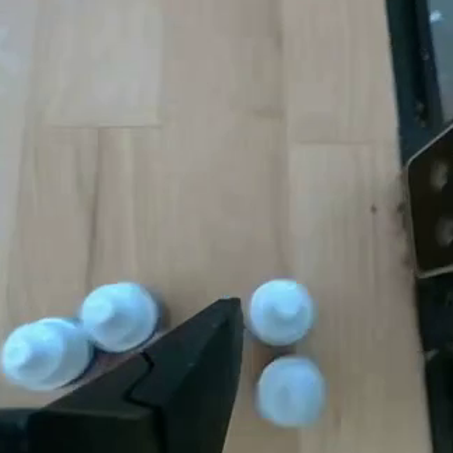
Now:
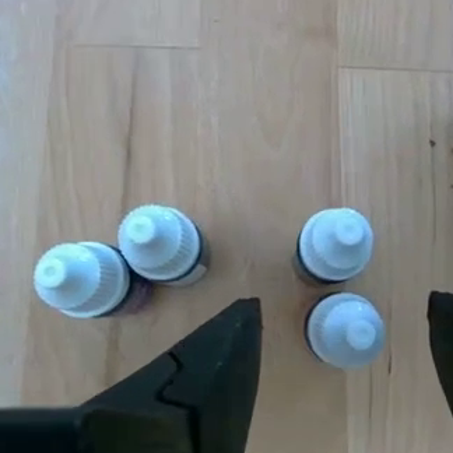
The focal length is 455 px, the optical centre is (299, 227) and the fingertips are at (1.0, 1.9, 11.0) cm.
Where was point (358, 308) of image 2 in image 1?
[303, 370]
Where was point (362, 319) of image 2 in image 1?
[308, 380]
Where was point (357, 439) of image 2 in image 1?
out of view
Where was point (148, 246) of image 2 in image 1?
[108, 323]
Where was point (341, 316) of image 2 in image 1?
[288, 378]
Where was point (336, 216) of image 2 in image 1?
[281, 286]
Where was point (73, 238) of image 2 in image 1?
[39, 315]
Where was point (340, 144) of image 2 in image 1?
[290, 216]
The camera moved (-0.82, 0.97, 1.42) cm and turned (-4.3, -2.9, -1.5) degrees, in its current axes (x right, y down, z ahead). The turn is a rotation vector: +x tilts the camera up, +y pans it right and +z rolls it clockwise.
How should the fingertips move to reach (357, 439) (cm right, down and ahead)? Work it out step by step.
In image 1: out of view, so can't triangulate
Estimated depth: about 13.4 cm
Right of the camera = (x - centre x) * depth / focal length = (357 - 299) * 13.4 / 455 = 1.7 cm
Down from the camera = (y - centre y) * depth / focal length = (439 - 227) * 13.4 / 455 = 6.2 cm
Offset = (right, down, depth) - fingertips = (1.7, 6.2, 13.4) - (1.0, 1.9, 11.0) = (0.7, 4.3, 2.4) cm
Between the fingers? no
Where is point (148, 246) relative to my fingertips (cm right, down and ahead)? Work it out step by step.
In image 1: (108, 323)
Lens distortion: small
With the camera's turn undone = (108, 323) rotated by (4.3, 2.9, 1.5) degrees = (135, 282)
Shift in y = 282 - 246 = 36 px
Pixels from centre = 282 - 227 = 55 px
Depth = (focal length * move down - pixels from centre * move ahead) / shift = (455 * 0.97 - 55 * 1.42) / 36 = (441.35 - 78.1) / 36 = 363.25 / 36 = 10.1 cm
Right of the camera = (x - centre x) * depth / focal length = (148 - 299) * 10.1 / 455 = -3.4 cm
Down from the camera = (y - centre y) * depth / focal length = (246 - 227) * 10.1 / 455 = 0.4 cm
Offset = (right, down, depth) - fingertips = (-3.4, 0.4, 10.1) - (1.0, 1.9, 11.0) = (-4.4, -1.5, -0.9) cm
Between the fingers? maybe
